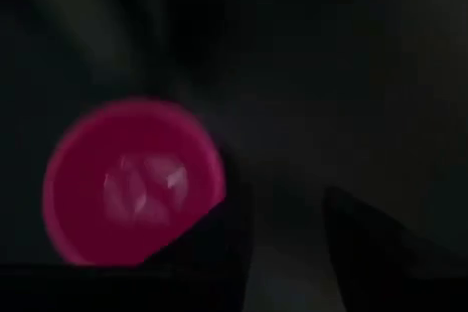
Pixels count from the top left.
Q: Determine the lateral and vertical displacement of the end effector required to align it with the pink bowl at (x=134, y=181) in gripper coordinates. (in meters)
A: left: 0.10 m; down: 0.06 m
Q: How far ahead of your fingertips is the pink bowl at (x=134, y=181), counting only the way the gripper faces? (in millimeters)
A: roughly 119 mm
